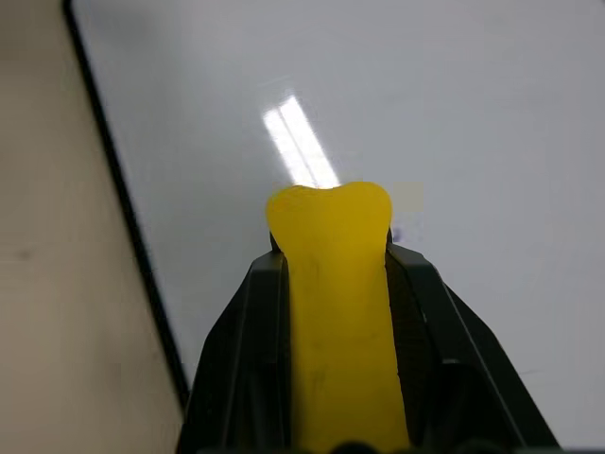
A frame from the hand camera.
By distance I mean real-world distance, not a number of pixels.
<question>Point (327, 394) is how far from point (425, 337)? No need to be exact.</question>
<answer>1 inch</answer>
<question>Assess if point (270, 340) is at a larger distance from the camera than point (305, 320). (Y/N)</question>
<answer>N</answer>
<question>Point (327, 394) — depth? No need to be exact.</question>
<answer>3 inches</answer>
<question>Estimate how far from the lens point (330, 357) is. No need to be exact.</question>
<answer>3 inches</answer>
<question>What depth does the camera see point (358, 399) at? No need to be exact.</question>
<answer>3 inches</answer>
<question>What's the camera's distance to point (325, 273)? No need to be exact.</question>
<answer>4 inches</answer>
<question>Point (425, 337): more than 2 inches from the lens or not? (Y/N)</question>
<answer>Y</answer>
